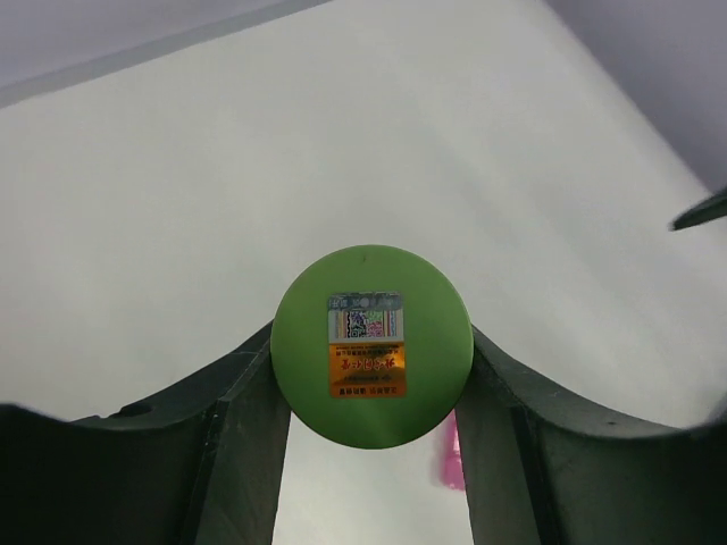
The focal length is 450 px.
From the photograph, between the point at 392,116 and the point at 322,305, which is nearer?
the point at 322,305

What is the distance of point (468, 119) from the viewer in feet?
1.912

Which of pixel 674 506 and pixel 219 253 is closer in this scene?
pixel 674 506

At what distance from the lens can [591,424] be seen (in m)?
0.065

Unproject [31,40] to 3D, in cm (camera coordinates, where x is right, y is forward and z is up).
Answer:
(-33.3, 43.3, 23.0)

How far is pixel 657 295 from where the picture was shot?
564mm

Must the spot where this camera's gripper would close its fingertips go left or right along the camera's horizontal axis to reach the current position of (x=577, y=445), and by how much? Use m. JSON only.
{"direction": "right", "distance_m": 0.025}

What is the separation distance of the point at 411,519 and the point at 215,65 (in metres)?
0.529

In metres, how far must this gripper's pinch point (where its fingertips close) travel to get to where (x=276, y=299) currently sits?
0.306

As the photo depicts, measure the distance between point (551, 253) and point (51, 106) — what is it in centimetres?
57.6

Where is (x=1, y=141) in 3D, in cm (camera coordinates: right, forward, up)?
(-35.6, 42.5, 12.8)

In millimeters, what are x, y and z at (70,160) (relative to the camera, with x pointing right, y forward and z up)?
(-296, 435, 112)

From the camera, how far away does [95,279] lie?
1.328 feet

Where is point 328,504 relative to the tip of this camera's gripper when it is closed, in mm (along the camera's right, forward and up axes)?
(-37, 242, -186)

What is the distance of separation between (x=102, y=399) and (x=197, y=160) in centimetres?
24.9

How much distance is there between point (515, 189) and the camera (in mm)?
563

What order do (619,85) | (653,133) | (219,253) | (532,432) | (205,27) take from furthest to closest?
1. (619,85)
2. (653,133)
3. (205,27)
4. (219,253)
5. (532,432)

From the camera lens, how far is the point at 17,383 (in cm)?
36.4

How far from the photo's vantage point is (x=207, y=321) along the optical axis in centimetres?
41.7

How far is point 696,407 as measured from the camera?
52.3 cm

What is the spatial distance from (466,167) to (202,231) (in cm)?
32.2

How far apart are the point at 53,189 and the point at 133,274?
11.6cm

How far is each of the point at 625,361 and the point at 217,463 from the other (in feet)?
1.829

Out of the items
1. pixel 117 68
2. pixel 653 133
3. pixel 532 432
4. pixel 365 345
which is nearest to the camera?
pixel 532 432

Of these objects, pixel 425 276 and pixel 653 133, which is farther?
pixel 653 133

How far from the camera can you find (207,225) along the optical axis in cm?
44.8

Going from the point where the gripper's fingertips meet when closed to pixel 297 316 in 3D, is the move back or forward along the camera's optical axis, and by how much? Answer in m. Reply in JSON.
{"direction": "back", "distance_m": 0.039}
